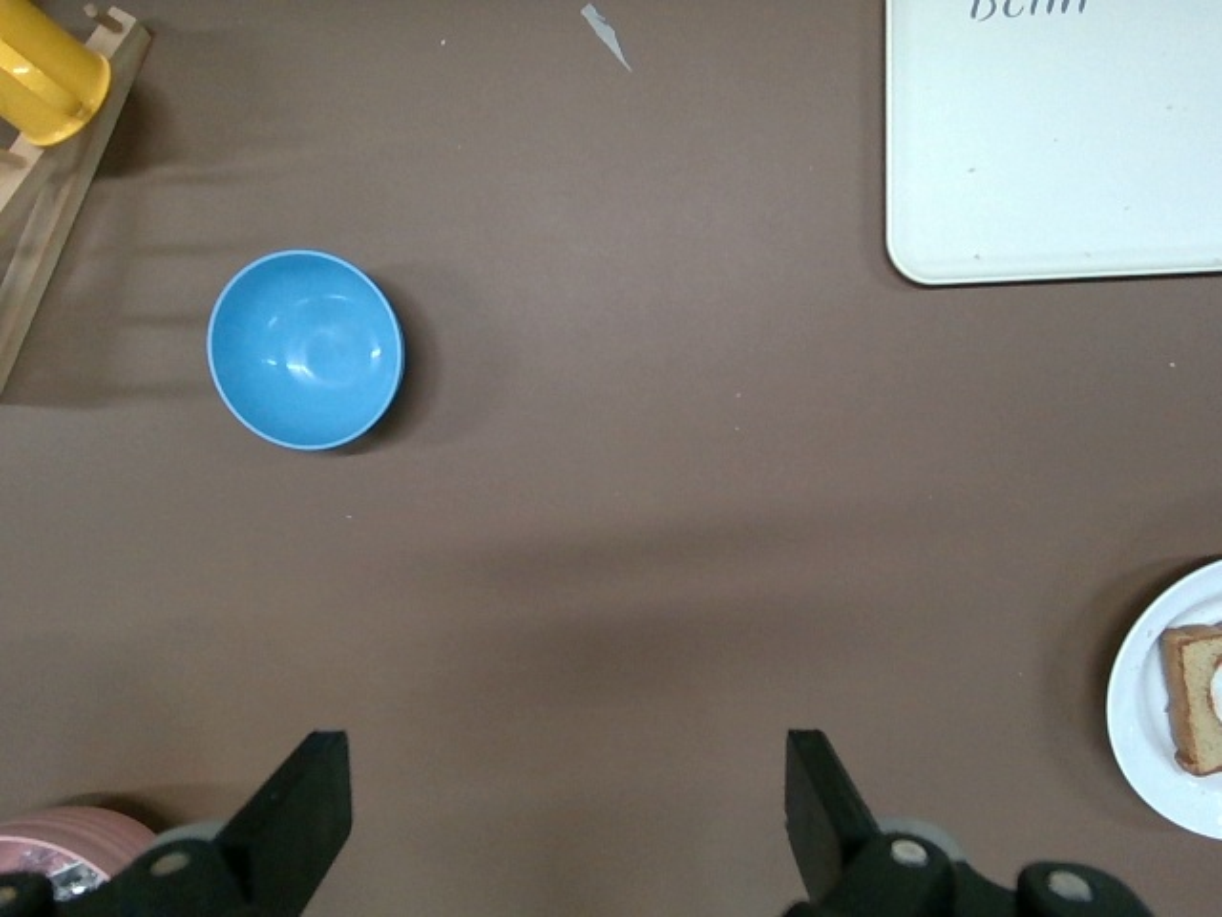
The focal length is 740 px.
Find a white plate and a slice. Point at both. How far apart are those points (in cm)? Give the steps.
White plate: at (1180, 797), depth ~ 55.4 cm
Slice: at (1194, 644), depth ~ 52.8 cm
Difference in the image plane ~ 12.1 cm
Depth difference = 55.4 - 52.8 = 2.6 cm
Total distance = sqrt(difference in the image plane**2 + depth difference**2) = sqrt(12.1**2 + 2.6**2) = 12.4 cm
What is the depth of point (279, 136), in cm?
53.1
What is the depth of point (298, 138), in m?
0.53
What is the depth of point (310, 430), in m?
0.53
